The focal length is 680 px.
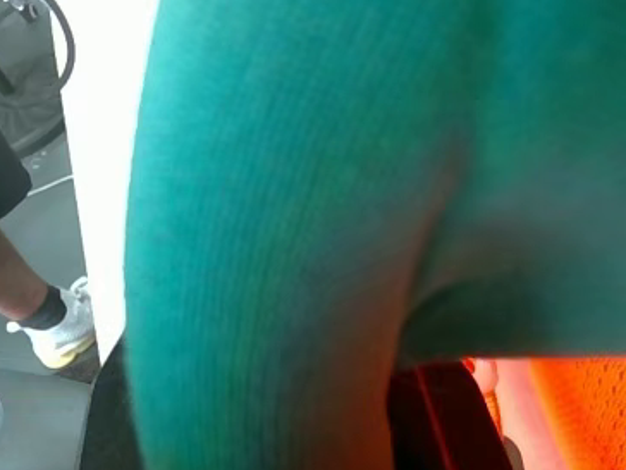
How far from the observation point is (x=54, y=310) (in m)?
1.064

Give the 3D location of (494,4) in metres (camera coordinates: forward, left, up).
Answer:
(0.055, -0.014, 0.018)

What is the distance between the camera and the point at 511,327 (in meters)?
0.069

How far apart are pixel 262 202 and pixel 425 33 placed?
1.8cm

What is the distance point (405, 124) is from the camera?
55 millimetres

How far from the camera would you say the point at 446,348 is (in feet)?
0.225

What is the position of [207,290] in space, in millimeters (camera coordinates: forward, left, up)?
(54, 8, -4)

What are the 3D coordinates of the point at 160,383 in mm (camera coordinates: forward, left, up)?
(56, 13, -12)

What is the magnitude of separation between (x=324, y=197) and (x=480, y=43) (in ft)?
0.058

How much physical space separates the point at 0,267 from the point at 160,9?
95.1 cm

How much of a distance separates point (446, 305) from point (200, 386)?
2.5 cm

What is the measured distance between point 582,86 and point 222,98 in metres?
0.031

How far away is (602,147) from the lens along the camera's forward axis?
0.063m

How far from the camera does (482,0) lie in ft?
0.178

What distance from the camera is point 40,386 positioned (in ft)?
1.360

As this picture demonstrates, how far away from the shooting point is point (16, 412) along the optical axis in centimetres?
38.7

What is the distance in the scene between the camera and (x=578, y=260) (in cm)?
6.8
